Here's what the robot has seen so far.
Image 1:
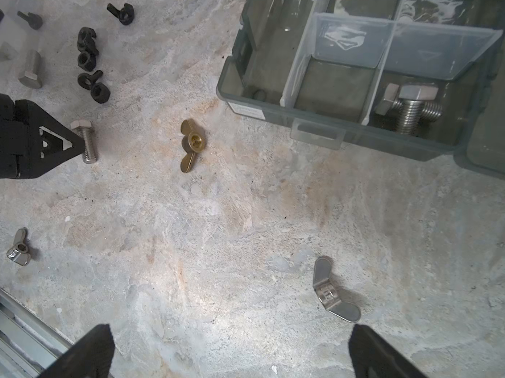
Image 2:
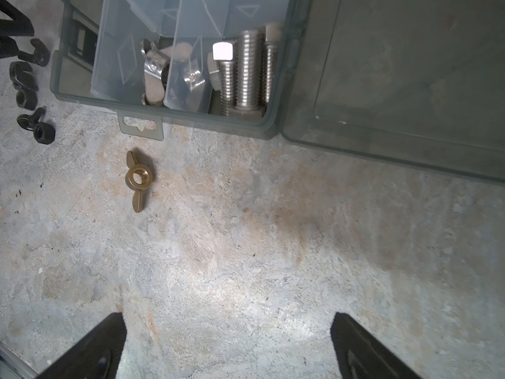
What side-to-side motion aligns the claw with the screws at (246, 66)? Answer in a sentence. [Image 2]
To line the gripper up with the screws at (246, 66), it needs to move 0.014 m to the right.
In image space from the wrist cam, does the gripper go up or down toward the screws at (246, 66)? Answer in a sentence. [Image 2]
For the jaws to point directly at the screws at (246, 66), the camera frame direction is up.
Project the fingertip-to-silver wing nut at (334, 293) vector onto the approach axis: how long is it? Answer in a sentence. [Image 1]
The gripper's remaining advance to be level with the silver wing nut at (334, 293) is 0.094 m.
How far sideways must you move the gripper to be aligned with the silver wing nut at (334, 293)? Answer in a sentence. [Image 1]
The lateral offset of the silver wing nut at (334, 293) from the gripper fingertips is 0.094 m to the right.
